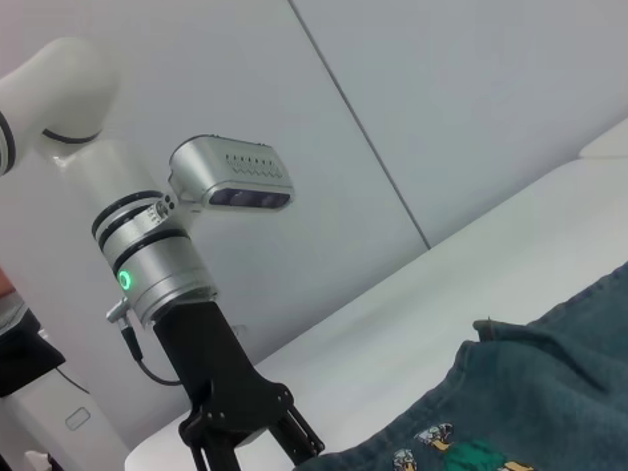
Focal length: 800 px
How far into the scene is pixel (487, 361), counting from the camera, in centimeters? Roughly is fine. 55
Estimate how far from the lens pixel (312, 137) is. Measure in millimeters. 857
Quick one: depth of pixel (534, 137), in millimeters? 923
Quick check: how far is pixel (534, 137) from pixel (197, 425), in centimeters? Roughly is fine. 60
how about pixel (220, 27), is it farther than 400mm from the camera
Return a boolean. True
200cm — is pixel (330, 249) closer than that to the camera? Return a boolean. True
